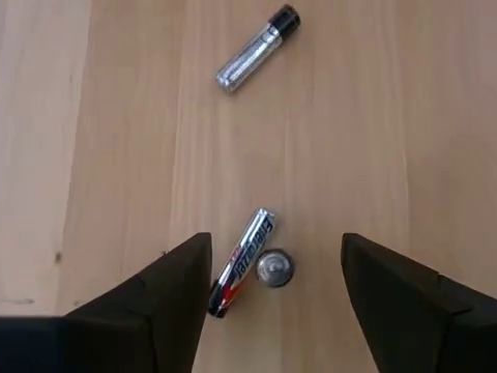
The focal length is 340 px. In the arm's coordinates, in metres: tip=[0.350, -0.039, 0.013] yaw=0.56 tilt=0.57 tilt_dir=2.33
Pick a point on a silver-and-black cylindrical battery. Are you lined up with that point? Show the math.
Silver-and-black cylindrical battery: pixel (274, 262)
Where the gripper would land: (286, 250)
Gap right in the picture ≈ -0.005 m
Gap up in the picture ≈ -0.004 m
Picture right, in the arm's axes = (cos(yaw), sin(yaw)) = (cos(0.56), sin(0.56)) = (0.847, 0.531)
Picture up, in the arm's axes = (-sin(yaw), cos(yaw)) = (-0.531, 0.847)
Move = gap right · picture right + gap up · picture up = -0.005 · (0.847, 0.531) + (-0.004) · (-0.531, 0.847) = (-0.002, -0.006) m
Target = tip + move = (0.350, -0.039) + (-0.002, -0.006) = (0.348, -0.045) m
Distance to move = √((-0.002)² + (-0.006)²) = 0.006 m
Lined up (within 0.02 m)? 0.006 < 0.02, so yes
